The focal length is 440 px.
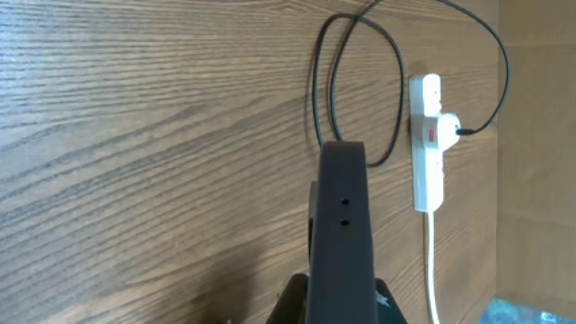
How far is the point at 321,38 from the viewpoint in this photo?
18.36 inches

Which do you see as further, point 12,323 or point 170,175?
point 170,175

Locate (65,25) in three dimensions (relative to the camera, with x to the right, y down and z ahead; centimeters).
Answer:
(-13.8, -8.6, 29.1)

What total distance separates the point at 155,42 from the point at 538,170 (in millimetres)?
834

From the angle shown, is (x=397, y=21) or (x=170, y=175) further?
(x=397, y=21)

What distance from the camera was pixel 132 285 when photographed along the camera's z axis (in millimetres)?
342

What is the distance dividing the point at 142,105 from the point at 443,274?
24.39 inches

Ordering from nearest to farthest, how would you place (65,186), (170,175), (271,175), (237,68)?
(65,186)
(170,175)
(237,68)
(271,175)

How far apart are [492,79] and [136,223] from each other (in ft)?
2.566

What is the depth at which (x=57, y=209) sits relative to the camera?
30.1 centimetres

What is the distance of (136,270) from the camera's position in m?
0.343

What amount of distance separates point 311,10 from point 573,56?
2.066ft

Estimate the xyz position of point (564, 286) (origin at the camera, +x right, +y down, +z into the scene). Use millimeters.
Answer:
(593, 270, 886)

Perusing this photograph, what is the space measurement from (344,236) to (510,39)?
935mm

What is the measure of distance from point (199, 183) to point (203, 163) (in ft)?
0.056

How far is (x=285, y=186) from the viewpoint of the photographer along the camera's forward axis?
1.472 ft

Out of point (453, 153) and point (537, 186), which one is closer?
point (453, 153)

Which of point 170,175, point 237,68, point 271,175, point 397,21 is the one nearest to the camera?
point 170,175

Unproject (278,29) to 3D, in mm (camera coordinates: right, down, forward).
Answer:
(-8, -127, 421)

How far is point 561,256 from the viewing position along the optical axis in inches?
34.54

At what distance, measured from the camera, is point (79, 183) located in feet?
1.011

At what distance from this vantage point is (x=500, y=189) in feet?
3.084

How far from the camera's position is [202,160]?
14.74 inches
